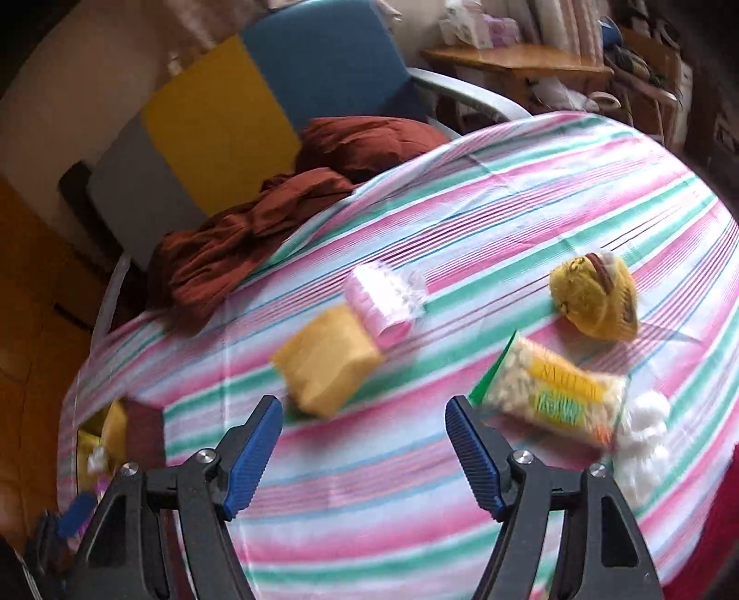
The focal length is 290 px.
The pink packet at [384, 300] is how far from the yellow-and-green snack packet at [554, 393]?
The real-world distance between the yellow-and-green snack packet at [554, 393] and the pink packet at [384, 300] is approximately 5.4 inches.
Guess how far the pink packet at [384, 300] is from the lens.
The pink packet at [384, 300] appears at a camera distance of 8.2 inches.
What distance separates pixel [368, 451] from pixel [429, 207]?
Measured point to point, pixel [368, 451] and pixel [429, 207] are 9.6 inches apart.
What distance is the yellow-and-green snack packet at [554, 393] from the camera at?
The photo places the yellow-and-green snack packet at [554, 393] at a depth of 5.7 inches.
Depth of pixel [576, 247] from the viewer?
In this image, the depth of pixel [576, 247] is roughly 7.9 inches.
quick check: pixel [429, 207] or pixel [368, 451] closer to cam?
Looking at pixel [429, 207] and pixel [368, 451], the camera sits closer to pixel [368, 451].
How far is pixel [274, 325] from me, looking through this camera?
Relative to the camera, pixel [274, 325] sits at a depth of 10.8 inches.
I'd like the distance from the camera to pixel [492, 129].
The camera is separated from pixel [492, 129] by 11.0 inches.
